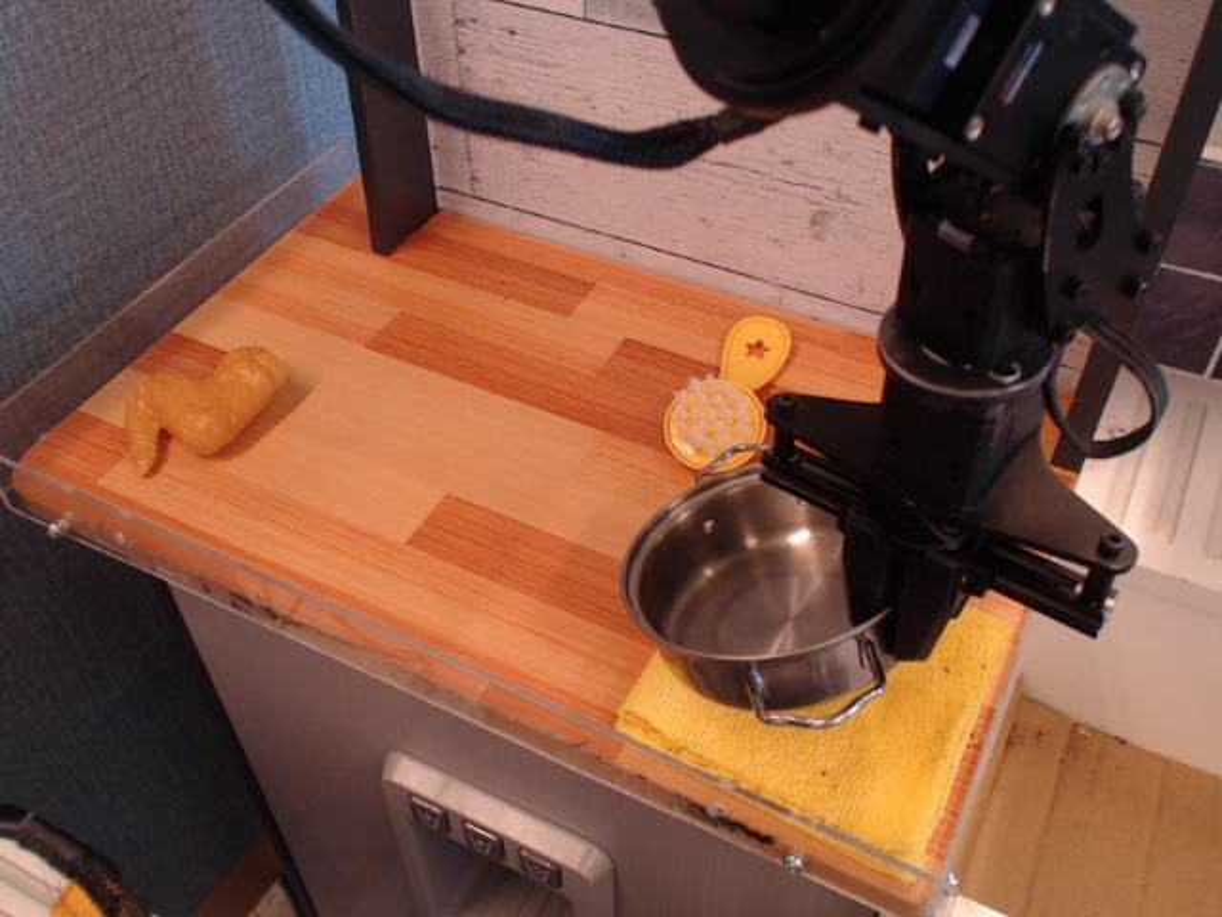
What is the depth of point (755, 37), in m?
0.159
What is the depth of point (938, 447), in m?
0.287
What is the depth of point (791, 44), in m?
0.164
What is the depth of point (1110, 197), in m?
0.235
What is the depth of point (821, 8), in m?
0.162
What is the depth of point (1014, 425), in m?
0.290
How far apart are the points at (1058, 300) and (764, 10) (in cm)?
11.8
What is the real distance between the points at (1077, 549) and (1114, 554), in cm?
0.8
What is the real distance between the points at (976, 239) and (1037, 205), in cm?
2.0
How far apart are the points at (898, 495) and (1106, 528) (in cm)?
5.1
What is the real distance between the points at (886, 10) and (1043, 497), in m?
0.171
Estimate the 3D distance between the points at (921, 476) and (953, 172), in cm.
7.6
